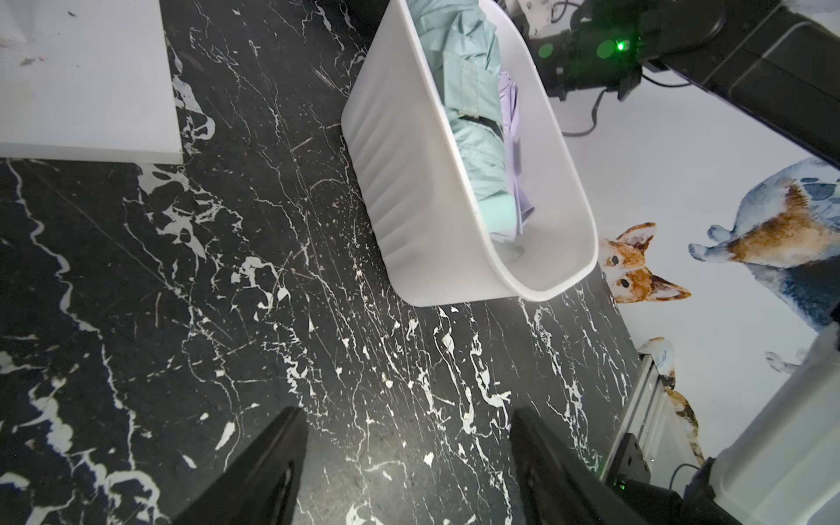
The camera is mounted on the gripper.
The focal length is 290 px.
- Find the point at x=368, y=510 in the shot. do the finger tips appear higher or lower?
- higher
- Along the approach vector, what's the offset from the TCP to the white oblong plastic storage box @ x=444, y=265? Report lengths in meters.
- roughly 0.123 meters
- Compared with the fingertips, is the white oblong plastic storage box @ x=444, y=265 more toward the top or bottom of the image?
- top
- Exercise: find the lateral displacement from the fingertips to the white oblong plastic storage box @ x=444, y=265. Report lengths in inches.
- 1.0 inches right
